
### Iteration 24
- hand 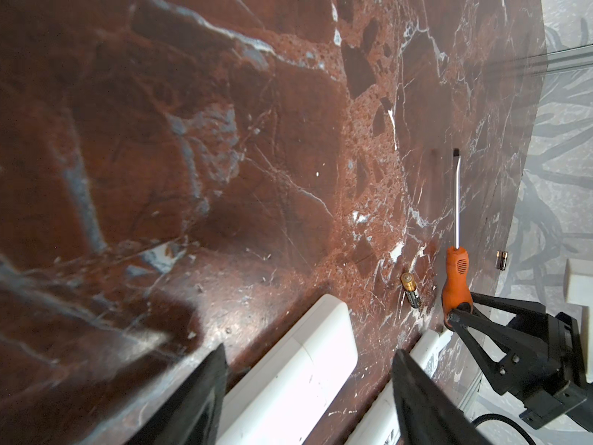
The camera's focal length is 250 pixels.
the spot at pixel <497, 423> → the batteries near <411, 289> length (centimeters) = 74.2
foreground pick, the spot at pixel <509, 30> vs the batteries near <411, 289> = batteries near <411, 289>

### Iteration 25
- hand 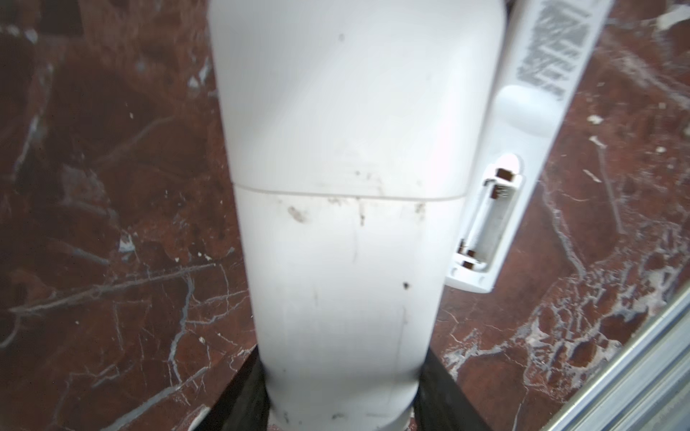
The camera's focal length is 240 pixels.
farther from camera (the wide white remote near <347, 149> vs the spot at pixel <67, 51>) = spot at pixel <67, 51>
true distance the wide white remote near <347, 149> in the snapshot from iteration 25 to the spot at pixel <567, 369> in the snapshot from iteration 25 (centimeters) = 27.0
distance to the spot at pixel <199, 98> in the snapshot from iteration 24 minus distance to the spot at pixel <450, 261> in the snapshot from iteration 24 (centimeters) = -18.2
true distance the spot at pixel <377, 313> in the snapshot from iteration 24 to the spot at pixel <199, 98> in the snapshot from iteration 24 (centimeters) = 18.7
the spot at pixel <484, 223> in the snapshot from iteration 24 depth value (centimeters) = 39.1
